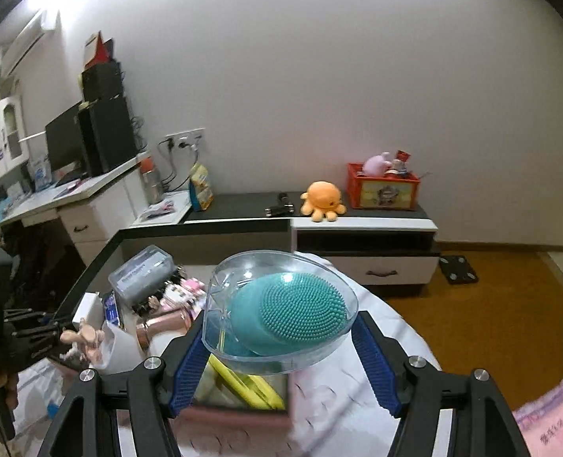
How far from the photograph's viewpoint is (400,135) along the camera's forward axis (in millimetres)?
1097

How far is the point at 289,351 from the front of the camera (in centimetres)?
8.5

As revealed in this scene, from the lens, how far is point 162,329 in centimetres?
18.8

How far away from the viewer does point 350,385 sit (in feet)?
0.566

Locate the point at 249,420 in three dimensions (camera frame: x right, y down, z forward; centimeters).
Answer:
(-2.3, 13.2, 12.9)

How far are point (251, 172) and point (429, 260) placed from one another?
39.54 inches

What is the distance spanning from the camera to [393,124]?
1073 mm

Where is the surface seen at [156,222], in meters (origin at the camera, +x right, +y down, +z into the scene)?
(-0.592, -0.039, 1.046)

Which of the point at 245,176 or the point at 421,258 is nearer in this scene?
the point at 421,258

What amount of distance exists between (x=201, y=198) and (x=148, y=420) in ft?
3.993

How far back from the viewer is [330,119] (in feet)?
3.599

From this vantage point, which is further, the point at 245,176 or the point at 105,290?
the point at 245,176

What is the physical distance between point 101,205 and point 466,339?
1.801 meters

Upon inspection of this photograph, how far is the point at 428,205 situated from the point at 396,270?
541 mm

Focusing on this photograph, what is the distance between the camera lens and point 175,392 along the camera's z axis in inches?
2.26

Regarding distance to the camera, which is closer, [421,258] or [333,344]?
[333,344]

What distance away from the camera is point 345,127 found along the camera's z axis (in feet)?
3.650

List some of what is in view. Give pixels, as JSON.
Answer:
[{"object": "clear heart-shaped case", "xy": [284, 318]}]
